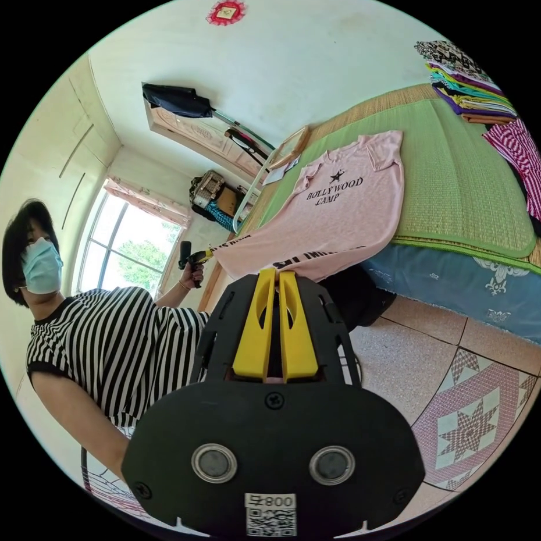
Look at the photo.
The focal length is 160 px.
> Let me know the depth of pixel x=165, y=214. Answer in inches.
119.6 in
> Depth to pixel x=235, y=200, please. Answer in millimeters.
3155 mm
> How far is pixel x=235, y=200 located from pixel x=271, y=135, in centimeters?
181.7 cm
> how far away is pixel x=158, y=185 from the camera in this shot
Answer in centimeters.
287.1 cm
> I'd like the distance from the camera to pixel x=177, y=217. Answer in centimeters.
318.7 cm
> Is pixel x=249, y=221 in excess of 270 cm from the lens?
no
